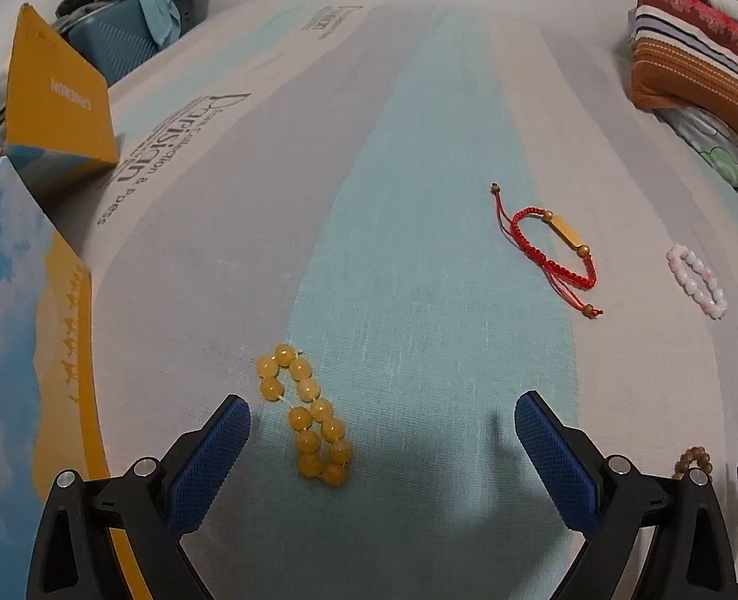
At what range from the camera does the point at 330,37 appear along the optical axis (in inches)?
19.98

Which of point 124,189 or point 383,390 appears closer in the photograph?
point 383,390

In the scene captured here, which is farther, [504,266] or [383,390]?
[504,266]

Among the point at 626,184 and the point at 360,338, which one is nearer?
the point at 360,338

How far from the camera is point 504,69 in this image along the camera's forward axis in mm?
420

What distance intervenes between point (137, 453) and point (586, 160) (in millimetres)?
437

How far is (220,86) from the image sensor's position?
37.8 centimetres

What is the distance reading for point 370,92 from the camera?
331 mm

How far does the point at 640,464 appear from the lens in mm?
111

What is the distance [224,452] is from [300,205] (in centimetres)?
16.1

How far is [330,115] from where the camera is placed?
29.2 cm

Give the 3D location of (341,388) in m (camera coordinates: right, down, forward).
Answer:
(-0.012, 0.039, 0.142)

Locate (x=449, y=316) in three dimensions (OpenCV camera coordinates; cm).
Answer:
(4.0, 0.8, 16.1)

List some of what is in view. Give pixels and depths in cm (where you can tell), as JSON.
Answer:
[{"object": "yellow bead bracelet", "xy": [306, 414]}, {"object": "cardboard box", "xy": [19, 332]}, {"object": "bed", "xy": [437, 116], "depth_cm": 29.5}]

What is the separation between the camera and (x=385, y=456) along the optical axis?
12.5 cm

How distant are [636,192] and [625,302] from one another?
181 millimetres

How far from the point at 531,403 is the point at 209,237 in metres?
0.199

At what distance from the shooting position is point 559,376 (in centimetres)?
14.1
